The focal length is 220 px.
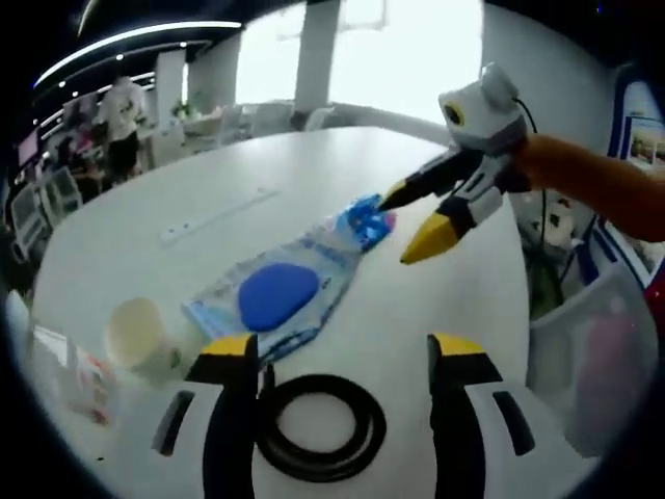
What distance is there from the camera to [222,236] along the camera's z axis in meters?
0.335

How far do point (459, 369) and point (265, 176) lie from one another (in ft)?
1.973

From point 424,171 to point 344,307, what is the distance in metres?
0.184

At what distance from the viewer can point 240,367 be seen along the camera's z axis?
0.072 metres

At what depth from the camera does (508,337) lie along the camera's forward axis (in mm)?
225

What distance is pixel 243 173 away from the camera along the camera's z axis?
0.573 meters

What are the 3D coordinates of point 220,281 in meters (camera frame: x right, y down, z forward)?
(-0.148, 0.045, 0.240)

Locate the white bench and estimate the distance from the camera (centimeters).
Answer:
(312, 177), 58.0 centimeters

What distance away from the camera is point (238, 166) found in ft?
2.023

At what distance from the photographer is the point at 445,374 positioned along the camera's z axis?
71 millimetres

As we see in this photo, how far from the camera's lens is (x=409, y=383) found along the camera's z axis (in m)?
0.185

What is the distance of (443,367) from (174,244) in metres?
0.403

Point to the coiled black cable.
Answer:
[320, 426]

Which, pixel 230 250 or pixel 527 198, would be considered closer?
pixel 230 250

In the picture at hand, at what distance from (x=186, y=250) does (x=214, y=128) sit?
2753 mm

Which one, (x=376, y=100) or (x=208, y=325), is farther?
(x=376, y=100)

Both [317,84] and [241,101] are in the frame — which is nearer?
[317,84]

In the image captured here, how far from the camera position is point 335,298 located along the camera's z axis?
0.259 m

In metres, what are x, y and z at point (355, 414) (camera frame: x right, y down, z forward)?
(0.013, 0.151, 0.154)
